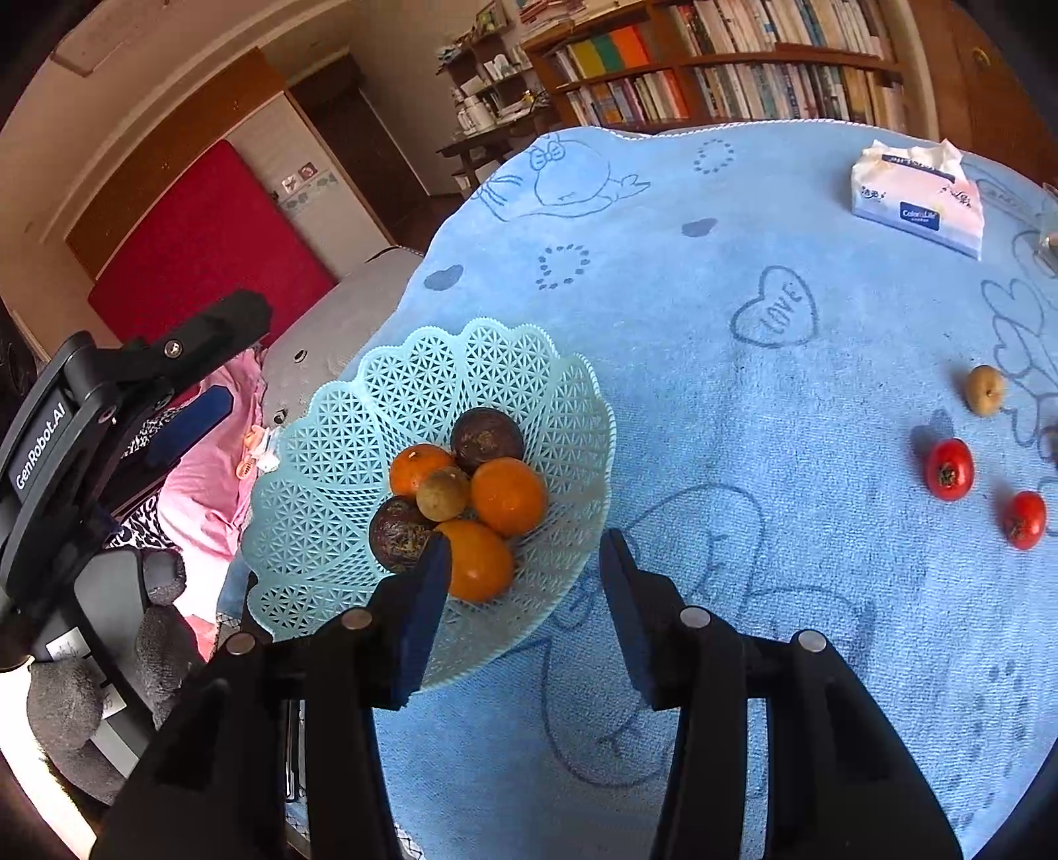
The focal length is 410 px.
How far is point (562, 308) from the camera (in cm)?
29.8
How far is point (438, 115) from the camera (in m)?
2.873
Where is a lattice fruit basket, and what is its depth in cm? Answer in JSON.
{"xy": [371, 423], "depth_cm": 26.7}
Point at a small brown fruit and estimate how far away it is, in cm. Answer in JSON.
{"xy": [444, 493], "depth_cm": 18.8}
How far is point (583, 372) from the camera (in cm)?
19.1
